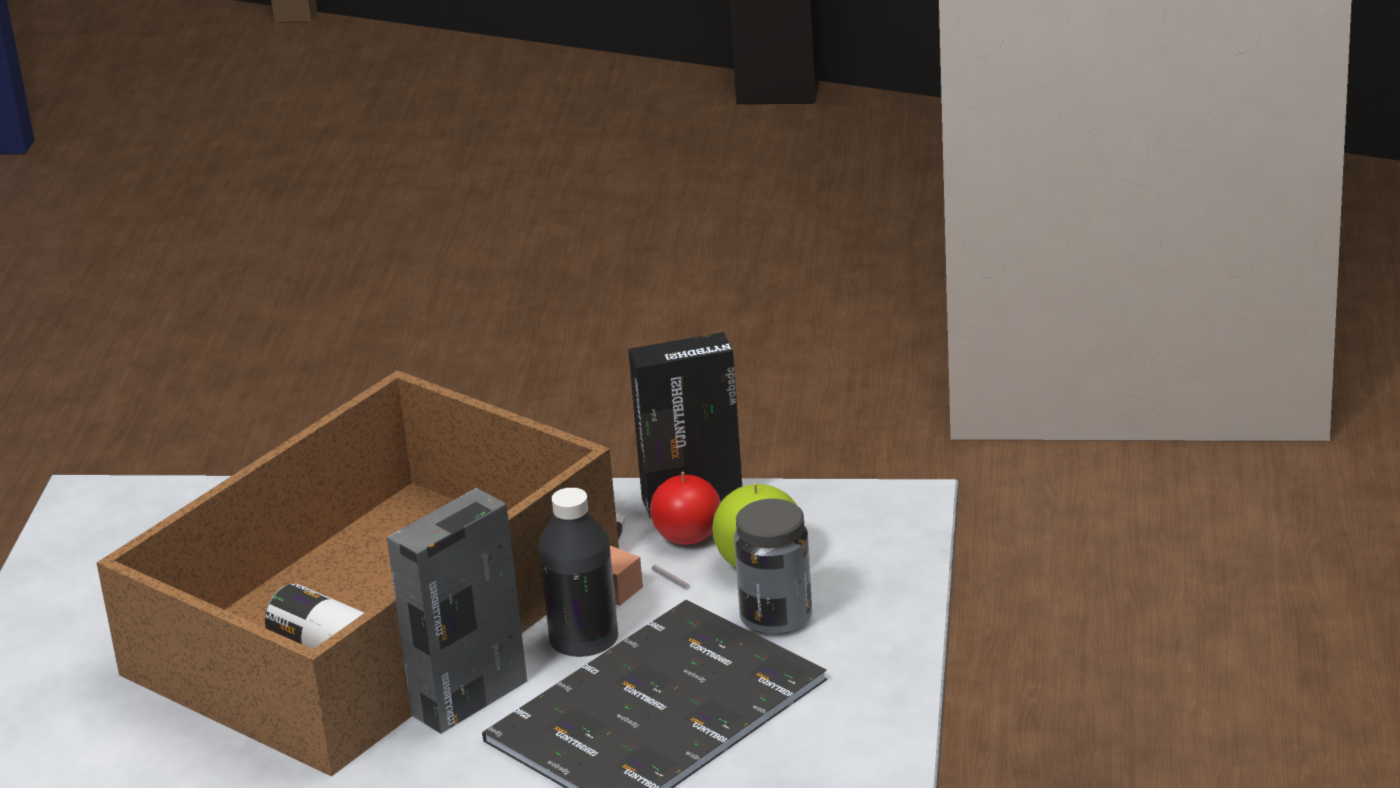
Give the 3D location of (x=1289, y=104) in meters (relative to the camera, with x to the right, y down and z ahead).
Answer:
(0.785, -0.385, 4.039)

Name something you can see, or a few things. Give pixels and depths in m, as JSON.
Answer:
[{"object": "box", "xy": [686, 413], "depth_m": 2.778}]

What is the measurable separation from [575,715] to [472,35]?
3.31 meters

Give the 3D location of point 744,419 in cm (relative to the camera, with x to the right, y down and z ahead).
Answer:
(6.5, 3.8, 446.1)

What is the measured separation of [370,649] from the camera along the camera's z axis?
8.259 ft

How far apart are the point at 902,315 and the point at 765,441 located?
41.0 cm

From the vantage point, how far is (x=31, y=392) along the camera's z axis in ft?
15.31

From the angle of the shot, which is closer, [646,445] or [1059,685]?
[646,445]

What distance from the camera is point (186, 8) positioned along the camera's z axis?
232.64 inches

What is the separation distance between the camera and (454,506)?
2525 millimetres

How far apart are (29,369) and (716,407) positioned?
87.23 inches

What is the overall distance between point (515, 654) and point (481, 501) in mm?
151

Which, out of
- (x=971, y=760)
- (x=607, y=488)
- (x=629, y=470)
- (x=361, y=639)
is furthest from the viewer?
(x=629, y=470)

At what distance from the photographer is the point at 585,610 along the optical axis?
8.600ft

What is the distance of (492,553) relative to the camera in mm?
2532

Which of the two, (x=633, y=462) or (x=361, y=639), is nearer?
(x=361, y=639)

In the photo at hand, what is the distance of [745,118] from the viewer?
532.8 centimetres

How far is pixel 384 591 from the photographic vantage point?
2.75 m
